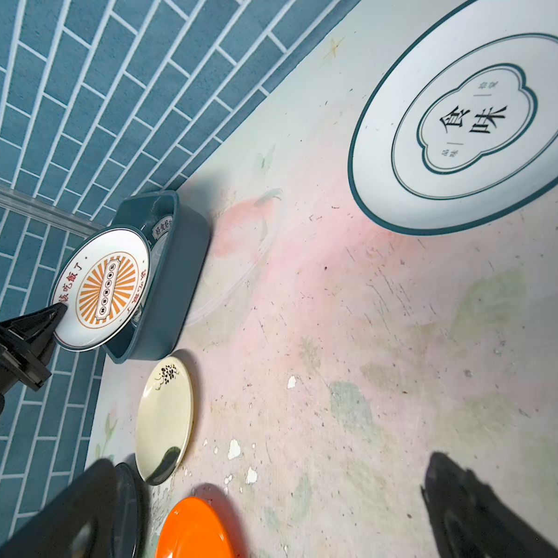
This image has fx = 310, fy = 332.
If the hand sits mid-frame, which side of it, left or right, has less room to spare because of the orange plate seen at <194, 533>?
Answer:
left
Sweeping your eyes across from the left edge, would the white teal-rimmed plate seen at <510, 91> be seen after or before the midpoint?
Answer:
after
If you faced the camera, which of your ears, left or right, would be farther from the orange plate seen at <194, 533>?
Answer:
left
